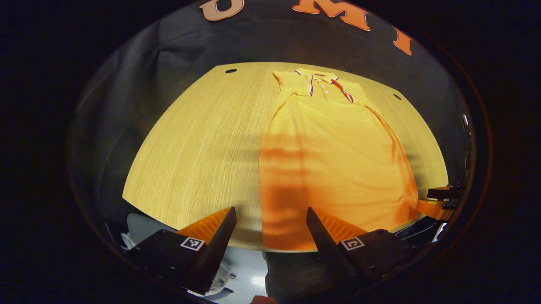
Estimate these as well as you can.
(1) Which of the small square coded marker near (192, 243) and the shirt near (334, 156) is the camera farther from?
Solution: the shirt
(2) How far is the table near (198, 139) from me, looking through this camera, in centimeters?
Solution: 27.2 cm
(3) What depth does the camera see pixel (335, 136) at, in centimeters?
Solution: 26.2 cm
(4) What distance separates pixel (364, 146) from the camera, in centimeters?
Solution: 24.5 cm
